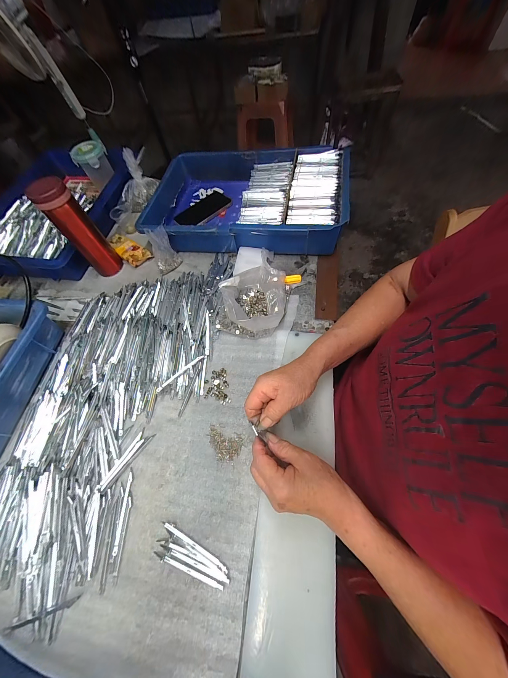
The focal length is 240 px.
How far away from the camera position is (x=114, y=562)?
29.5cm

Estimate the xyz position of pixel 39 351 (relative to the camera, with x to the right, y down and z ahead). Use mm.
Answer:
(-388, 22, 428)

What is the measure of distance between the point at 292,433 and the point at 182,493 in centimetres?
17.1

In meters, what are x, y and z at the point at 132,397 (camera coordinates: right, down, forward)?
(-0.199, 0.095, 0.386)

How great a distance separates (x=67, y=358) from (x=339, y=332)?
18.19 inches

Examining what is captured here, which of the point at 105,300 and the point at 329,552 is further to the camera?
the point at 105,300

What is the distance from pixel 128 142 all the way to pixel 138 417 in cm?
222.9

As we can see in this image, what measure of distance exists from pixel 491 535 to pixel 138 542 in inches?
14.31

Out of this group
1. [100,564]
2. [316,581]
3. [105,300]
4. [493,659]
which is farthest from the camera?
[105,300]

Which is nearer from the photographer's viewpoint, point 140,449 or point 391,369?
point 391,369

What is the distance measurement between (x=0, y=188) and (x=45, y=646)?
7.402 ft

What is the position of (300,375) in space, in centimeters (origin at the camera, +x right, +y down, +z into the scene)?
(5.6, 4.4, 28.8)

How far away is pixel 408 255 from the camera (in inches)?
47.19

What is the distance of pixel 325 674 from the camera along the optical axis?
22.8cm

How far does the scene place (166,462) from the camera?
0.345 metres

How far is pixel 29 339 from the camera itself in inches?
15.36

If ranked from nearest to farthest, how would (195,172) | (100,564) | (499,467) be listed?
(499,467) → (100,564) → (195,172)

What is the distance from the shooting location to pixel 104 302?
473 millimetres

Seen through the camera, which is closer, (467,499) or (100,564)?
(467,499)

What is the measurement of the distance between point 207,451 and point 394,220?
1.488m

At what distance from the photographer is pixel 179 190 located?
1.985ft

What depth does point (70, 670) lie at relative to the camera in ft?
0.821

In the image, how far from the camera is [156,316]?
0.431 m
